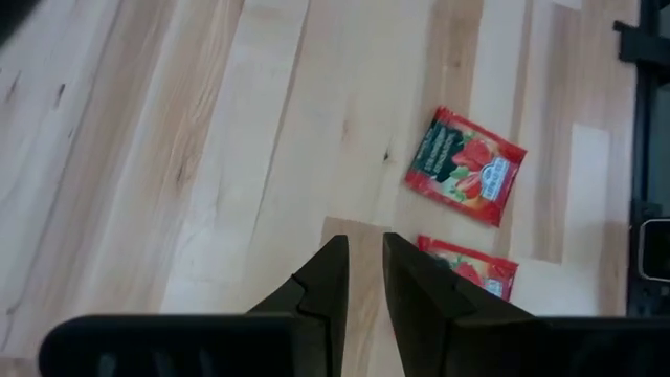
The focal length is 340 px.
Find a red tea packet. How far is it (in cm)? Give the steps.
Pixel: (466, 163)
Endpoints: (420, 144), (510, 188)
Span in pixels = sqrt((510 - 420)^2 + (188 - 144)^2) = 100 px
Physical span: about 7.2 cm
Distance = focal length * physical span / span in pixels = 340 * 7.2 / 100 = 24.5 cm
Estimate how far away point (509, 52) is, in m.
0.26
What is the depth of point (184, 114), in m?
0.22
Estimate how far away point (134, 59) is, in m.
0.22
